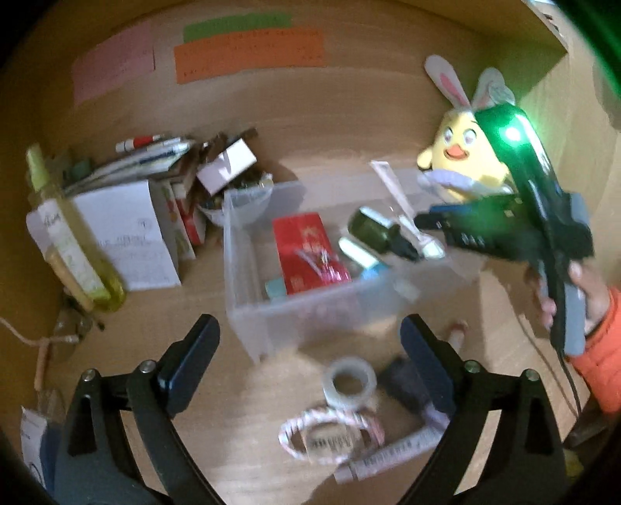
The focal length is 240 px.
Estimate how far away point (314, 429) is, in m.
0.135
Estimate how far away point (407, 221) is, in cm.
29.6
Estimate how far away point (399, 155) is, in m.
0.400
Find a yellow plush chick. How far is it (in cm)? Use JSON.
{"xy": [462, 149], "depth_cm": 29.1}
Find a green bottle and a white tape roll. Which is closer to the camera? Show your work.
Green bottle: at (369, 227), depth ≈ 26.5 cm
White tape roll: at (352, 365), depth ≈ 16.2 cm
Depths: 16.2 < 26.5
Closer to the camera: white tape roll
